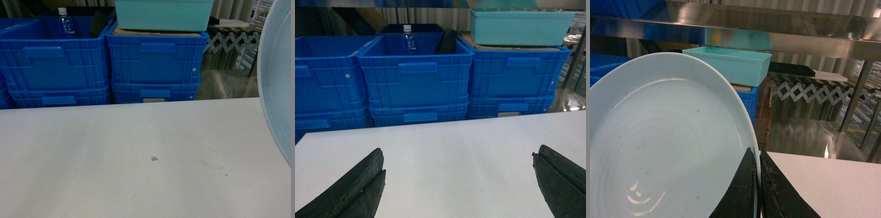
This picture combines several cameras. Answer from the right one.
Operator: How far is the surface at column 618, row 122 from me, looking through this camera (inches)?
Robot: About 5.8 in from the camera.
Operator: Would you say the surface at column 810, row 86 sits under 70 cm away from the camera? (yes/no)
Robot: no
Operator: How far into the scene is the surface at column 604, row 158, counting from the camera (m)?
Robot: It's 0.140 m away.
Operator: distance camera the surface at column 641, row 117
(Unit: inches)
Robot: Looks like 5.7 in.
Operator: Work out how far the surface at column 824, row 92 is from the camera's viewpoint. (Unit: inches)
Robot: Its depth is about 62.3 in.
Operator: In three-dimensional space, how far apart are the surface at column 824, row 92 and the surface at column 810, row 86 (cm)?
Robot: I get 16.0 cm.
